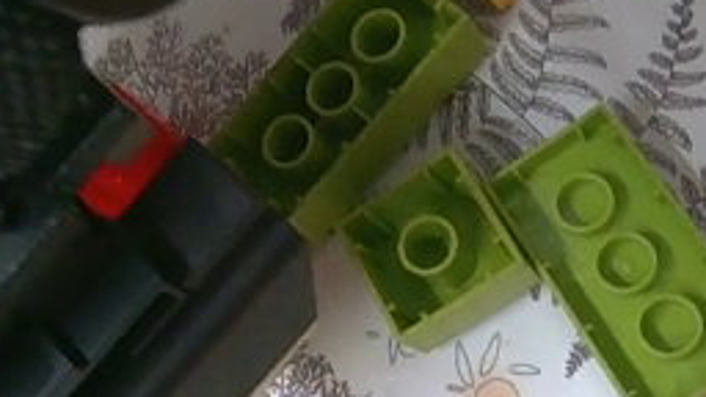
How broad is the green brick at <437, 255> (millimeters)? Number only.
31

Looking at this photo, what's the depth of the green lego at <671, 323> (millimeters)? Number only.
220

